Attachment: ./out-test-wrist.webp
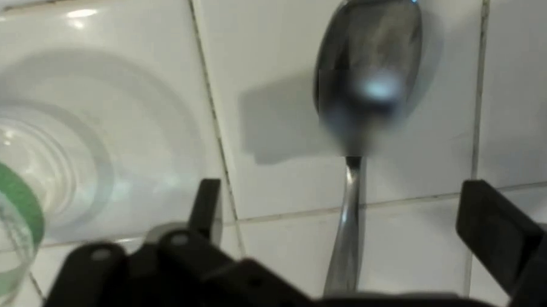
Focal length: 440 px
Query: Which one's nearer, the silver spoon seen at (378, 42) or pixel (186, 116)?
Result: the silver spoon seen at (378, 42)
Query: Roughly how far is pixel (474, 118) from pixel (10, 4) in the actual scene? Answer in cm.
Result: 19.1 cm
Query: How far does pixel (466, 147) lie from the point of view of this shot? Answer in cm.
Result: 19.7 cm
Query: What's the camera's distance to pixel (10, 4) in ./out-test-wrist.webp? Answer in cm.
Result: 16.4 cm
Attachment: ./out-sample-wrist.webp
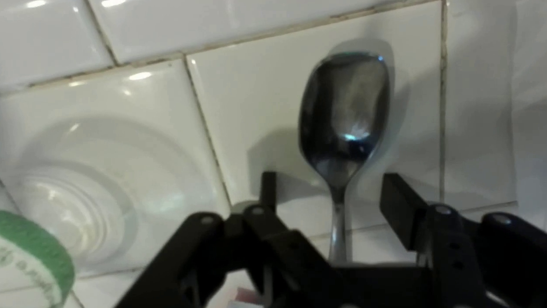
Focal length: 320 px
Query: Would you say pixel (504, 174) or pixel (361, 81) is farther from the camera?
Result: pixel (504, 174)
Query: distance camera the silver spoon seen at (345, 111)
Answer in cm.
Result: 12.5 cm
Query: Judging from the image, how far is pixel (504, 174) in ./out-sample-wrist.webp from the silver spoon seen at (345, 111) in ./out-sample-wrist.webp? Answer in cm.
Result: 10.0 cm
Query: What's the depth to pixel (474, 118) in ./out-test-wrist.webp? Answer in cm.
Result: 19.0 cm
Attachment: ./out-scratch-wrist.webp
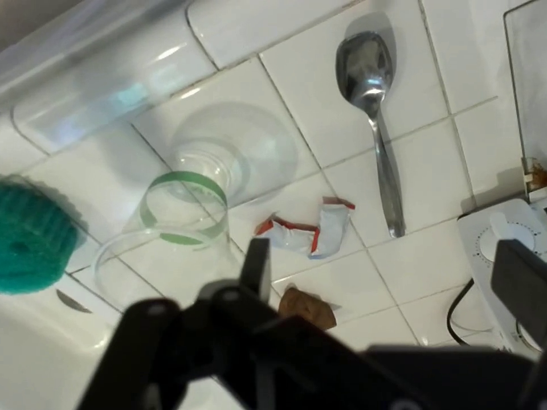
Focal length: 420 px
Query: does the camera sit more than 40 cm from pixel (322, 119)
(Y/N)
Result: N
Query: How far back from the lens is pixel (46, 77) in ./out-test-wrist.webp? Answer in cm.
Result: 17.8 cm
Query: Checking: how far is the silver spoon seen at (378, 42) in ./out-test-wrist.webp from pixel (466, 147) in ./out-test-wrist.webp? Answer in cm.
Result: 7.5 cm
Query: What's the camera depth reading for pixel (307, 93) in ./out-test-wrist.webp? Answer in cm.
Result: 18.4 cm
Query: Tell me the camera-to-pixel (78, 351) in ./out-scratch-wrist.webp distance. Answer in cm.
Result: 79.0 cm
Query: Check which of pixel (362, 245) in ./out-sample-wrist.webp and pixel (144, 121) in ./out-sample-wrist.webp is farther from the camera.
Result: pixel (362, 245) in ./out-sample-wrist.webp
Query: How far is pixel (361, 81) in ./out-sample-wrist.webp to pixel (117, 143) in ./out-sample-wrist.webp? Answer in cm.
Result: 11.5 cm
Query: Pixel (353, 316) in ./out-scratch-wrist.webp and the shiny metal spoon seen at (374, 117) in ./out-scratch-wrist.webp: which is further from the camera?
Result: pixel (353, 316) in ./out-scratch-wrist.webp
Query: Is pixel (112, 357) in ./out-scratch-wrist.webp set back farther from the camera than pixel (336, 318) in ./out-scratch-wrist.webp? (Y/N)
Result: N
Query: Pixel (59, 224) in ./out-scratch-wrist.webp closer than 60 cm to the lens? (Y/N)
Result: Y
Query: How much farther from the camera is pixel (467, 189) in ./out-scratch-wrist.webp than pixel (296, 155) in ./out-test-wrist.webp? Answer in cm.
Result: 16.7 cm
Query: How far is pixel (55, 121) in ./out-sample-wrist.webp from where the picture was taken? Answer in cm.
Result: 15.0 cm
